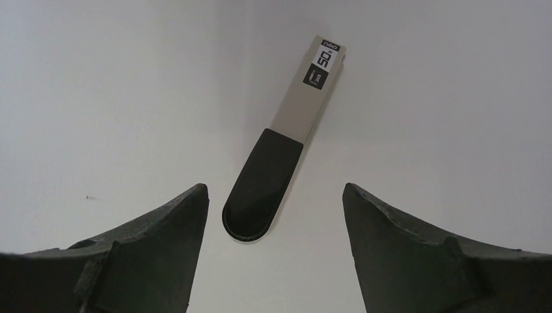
Query: Check: the spot at pixel (441, 281) nearer than 100 millimetres to camera? Return a boolean.
Result: True
Query: Would the spot at pixel (118, 72) be more than 100 millimetres from the camera in this shot? Return a boolean.
Result: True
Query: Estimate, in the real 3D scene, the distance from the spot at pixel (477, 216) to the spot at pixel (179, 145). Report lengths in millimetres. Spell it out.
Result: Two hundred forty millimetres.
Query: Find the depth of the spot at pixel (179, 145). Report lengths in millimetres. Spell it out.
Result: Two hundred twenty-six millimetres.
Query: If I'm looking through this camera, how far away is the spot at pixel (203, 55)? Report lengths in millimetres. Spell it out.
Result: Two hundred thirty-two millimetres.
Query: Please tell me the depth of the spot at pixel (77, 48) as seen from the camera. Report lengths in millimetres. Spell it out.
Result: Two hundred thirty-six millimetres.
Query: How much distance separates the camera from the spot at pixel (477, 216)? Report lengths in millimetres. Spell it out.
Result: Two hundred thirteen millimetres.
